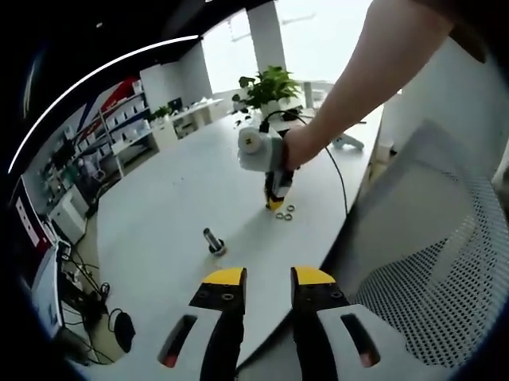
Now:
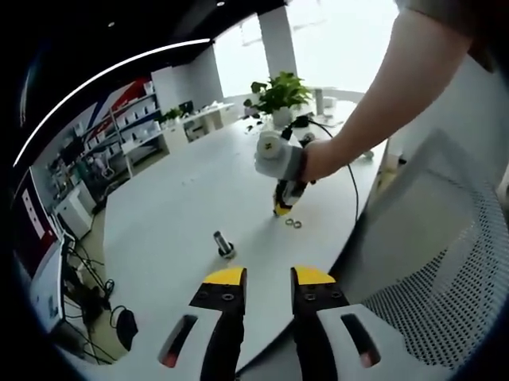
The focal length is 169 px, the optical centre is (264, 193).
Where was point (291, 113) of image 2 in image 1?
[279, 107]
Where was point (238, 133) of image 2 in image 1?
[227, 128]
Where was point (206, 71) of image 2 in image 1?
[194, 68]
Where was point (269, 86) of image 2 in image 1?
[257, 81]
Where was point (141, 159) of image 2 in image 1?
[131, 159]
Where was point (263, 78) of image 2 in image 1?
[251, 73]
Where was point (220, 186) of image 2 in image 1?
[210, 183]
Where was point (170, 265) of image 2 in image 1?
[164, 264]
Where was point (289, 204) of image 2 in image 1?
[280, 196]
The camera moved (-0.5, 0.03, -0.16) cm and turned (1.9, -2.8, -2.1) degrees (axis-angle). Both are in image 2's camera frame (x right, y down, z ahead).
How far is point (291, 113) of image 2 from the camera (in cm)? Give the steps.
In image 1: (279, 107)
Lens distortion: too large to triangulate
Estimated depth ≈ 100.5 cm
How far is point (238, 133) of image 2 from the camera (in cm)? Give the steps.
In image 1: (227, 128)
Lens distortion: too large to triangulate
Estimated depth ≈ 104.4 cm
